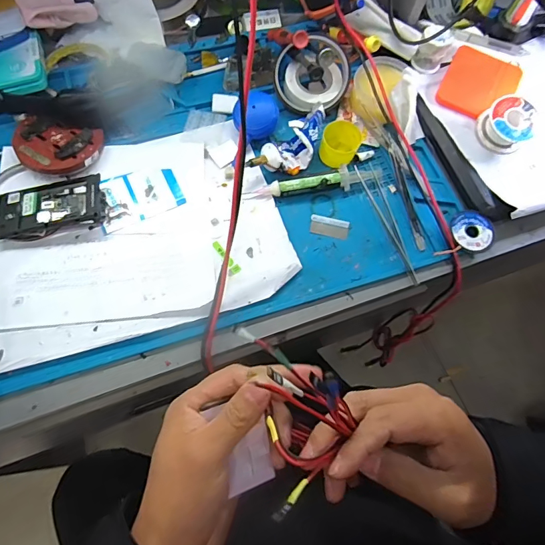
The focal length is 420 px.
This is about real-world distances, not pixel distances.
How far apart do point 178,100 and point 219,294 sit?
0.795ft

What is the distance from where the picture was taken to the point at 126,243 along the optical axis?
0.41 metres

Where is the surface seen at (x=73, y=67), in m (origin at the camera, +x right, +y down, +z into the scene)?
(-0.241, -0.249, 0.470)

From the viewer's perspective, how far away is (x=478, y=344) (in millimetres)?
1275

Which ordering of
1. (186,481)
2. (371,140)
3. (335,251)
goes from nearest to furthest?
(186,481) < (335,251) < (371,140)

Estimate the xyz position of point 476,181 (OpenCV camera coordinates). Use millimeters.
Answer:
(213, -100, 448)

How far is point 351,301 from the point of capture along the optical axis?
41.7 cm

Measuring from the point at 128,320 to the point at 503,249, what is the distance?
38.4 cm

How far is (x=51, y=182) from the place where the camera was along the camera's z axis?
412 millimetres

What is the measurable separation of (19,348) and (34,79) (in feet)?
0.90

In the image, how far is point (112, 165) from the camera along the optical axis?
16.93 inches

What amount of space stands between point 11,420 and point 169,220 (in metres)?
0.22

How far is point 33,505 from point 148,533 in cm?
92.7

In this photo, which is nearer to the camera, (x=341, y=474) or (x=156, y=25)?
(x=341, y=474)

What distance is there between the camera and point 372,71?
0.44 m

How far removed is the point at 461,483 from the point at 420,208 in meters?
0.27

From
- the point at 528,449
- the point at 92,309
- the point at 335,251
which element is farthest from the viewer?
the point at 335,251

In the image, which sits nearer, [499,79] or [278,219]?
[278,219]

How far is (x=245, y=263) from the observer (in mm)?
414

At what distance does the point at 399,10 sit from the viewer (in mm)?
497

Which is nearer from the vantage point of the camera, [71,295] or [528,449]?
[528,449]

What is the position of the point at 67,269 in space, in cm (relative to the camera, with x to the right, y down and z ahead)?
(-19.5, -0.6, 39.2)

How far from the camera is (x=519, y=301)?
135.9 centimetres
